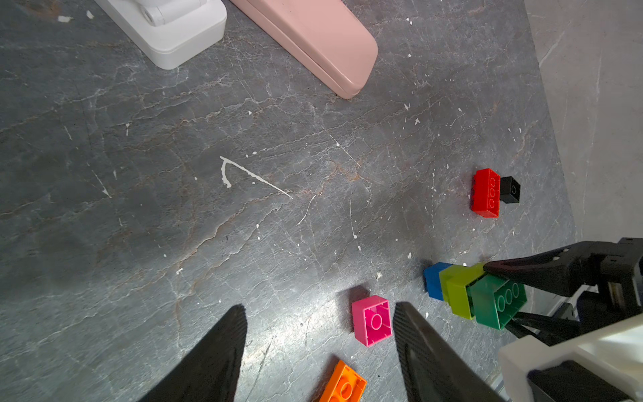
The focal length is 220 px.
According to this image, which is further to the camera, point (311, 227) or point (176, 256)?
point (311, 227)

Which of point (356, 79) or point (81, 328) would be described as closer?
point (81, 328)

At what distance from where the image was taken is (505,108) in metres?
0.435

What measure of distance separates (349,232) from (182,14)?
213 mm

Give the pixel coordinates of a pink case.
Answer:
(313, 37)

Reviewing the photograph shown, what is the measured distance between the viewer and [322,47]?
0.209 metres

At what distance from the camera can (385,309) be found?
0.216m

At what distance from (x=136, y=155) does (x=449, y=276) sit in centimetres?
30.4

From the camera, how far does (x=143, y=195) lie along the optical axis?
15.7 cm

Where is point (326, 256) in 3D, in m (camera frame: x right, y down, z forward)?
(0.005, 0.058, 0.217)

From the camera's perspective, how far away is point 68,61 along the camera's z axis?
0.146m

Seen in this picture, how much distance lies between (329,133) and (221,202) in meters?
0.123

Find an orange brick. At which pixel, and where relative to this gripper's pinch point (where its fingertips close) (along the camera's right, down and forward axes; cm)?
[342, 384], offset (1.9, 10.6, 10.1)

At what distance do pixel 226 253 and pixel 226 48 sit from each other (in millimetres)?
163

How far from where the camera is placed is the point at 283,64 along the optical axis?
219mm

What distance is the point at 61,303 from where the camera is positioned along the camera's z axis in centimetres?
13.3

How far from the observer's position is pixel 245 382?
0.173m

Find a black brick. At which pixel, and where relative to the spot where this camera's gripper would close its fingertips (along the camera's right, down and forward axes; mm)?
[511, 190], offset (306, -54, 265)

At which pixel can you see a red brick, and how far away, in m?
[484, 193], 0.333 m

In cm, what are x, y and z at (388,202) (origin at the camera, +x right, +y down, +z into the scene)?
(8.0, 1.1, 26.3)

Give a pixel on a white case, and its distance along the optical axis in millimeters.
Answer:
(174, 30), 155 millimeters

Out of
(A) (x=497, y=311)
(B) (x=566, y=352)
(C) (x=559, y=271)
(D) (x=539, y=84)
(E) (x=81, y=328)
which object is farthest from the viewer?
(D) (x=539, y=84)

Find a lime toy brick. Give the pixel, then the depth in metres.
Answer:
(462, 290), 0.222 metres
